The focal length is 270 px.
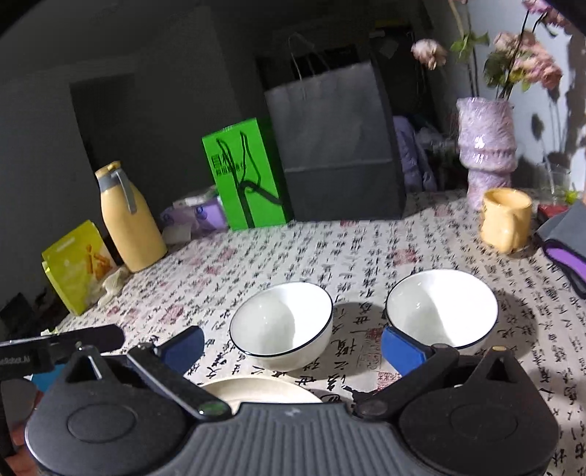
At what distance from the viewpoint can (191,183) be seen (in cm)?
308.7

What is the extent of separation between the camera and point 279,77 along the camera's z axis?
3512mm

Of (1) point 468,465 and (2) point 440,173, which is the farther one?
(2) point 440,173

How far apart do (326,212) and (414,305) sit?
0.384 metres

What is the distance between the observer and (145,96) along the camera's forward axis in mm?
2573

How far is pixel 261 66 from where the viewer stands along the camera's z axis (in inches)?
120.73

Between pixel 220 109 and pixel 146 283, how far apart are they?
2649 millimetres

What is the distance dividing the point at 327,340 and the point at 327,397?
6.2 centimetres

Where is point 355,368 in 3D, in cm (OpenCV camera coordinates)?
(6.7, 11.3, 27.6)

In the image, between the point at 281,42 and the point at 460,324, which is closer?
the point at 460,324

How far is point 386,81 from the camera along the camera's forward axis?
244.4 centimetres

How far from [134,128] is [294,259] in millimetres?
3547

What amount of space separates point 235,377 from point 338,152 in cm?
47.2

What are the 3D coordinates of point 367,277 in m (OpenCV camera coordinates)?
(0.115, 0.021, 0.415)

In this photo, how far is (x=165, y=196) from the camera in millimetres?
3160

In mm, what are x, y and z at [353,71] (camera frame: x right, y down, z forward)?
(115, -372, 419)

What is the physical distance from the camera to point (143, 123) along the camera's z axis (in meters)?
2.751

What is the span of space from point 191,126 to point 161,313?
296.5cm

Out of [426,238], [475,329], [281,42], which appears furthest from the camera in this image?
[281,42]

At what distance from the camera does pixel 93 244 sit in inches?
25.87

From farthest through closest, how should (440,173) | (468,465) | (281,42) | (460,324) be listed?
(281,42) > (440,173) > (460,324) > (468,465)

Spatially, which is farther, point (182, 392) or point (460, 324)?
point (460, 324)

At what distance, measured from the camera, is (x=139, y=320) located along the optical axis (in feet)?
1.574
